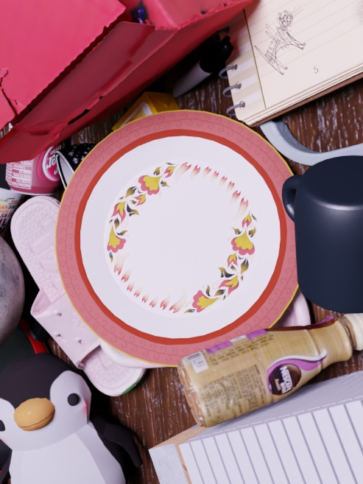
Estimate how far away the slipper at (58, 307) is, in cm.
72.9
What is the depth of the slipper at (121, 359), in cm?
64.1
